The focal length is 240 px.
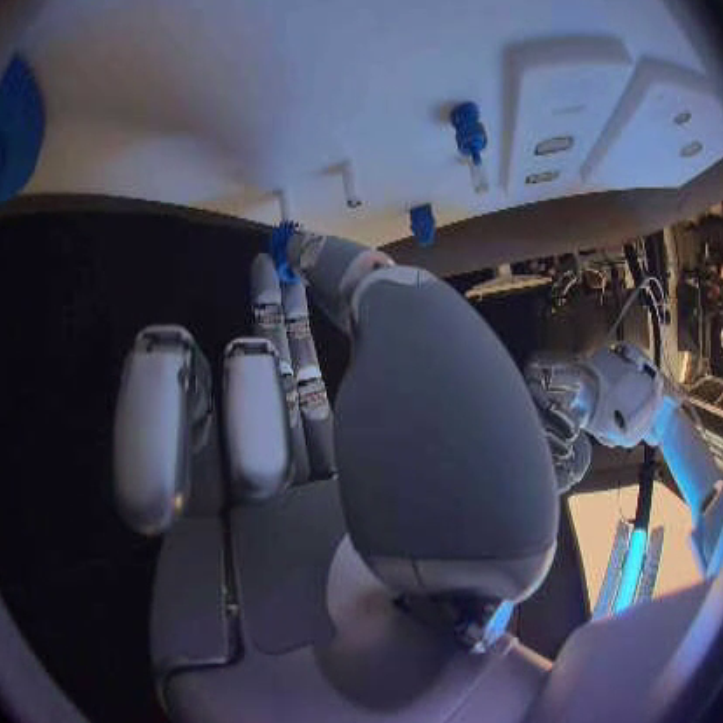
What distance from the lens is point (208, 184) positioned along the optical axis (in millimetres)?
92

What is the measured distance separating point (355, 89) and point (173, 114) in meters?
0.07

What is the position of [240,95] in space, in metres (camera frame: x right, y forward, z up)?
(-0.041, 0.053, 0.073)

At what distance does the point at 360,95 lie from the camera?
67mm

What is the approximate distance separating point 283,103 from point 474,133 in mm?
81

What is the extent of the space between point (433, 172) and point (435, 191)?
2.6 cm

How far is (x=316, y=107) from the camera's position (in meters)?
0.07

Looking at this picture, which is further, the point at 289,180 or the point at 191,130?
the point at 289,180

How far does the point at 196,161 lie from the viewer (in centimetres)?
7.4

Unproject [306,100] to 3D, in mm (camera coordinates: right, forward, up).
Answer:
(-20, 65, 77)

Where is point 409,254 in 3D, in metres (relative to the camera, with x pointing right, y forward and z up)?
(0.070, 0.322, 0.123)

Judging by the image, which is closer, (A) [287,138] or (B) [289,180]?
(A) [287,138]

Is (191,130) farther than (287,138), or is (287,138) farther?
(287,138)

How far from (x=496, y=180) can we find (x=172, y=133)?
19.7 centimetres

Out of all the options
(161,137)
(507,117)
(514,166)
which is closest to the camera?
(161,137)

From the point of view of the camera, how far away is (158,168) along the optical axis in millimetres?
66

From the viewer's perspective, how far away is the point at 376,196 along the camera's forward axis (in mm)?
151

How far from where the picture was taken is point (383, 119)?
8.2cm

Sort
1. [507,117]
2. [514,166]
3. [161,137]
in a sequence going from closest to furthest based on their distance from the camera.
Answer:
[161,137] → [507,117] → [514,166]

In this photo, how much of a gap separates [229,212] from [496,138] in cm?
16.4

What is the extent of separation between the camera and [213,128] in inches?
2.44

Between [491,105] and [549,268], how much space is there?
1582 millimetres

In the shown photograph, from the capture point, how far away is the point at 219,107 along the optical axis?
2.14 inches
